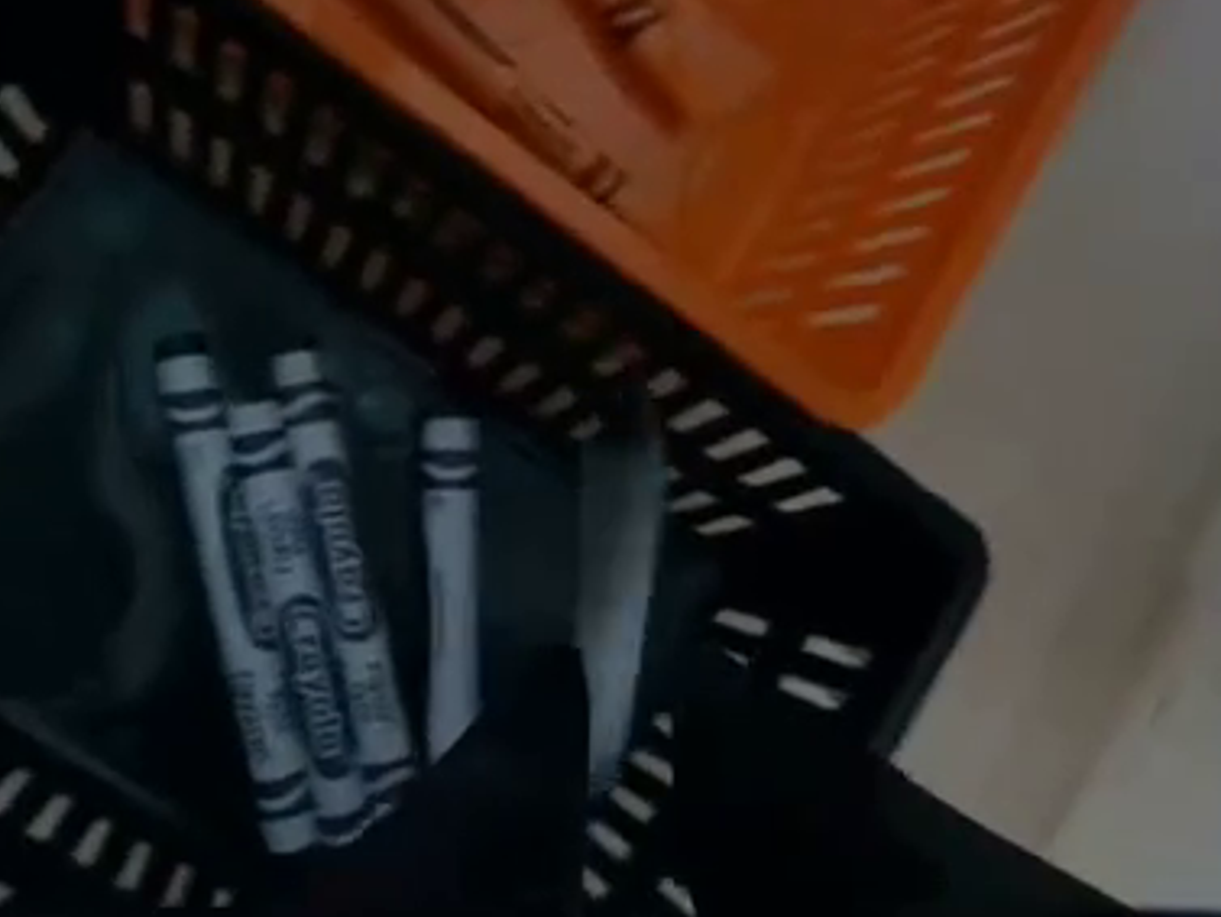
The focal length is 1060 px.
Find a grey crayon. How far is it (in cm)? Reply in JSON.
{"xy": [189, 403], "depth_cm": 15.7}
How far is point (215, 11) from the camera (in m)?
0.120
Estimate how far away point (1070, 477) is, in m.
0.206
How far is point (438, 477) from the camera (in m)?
0.165
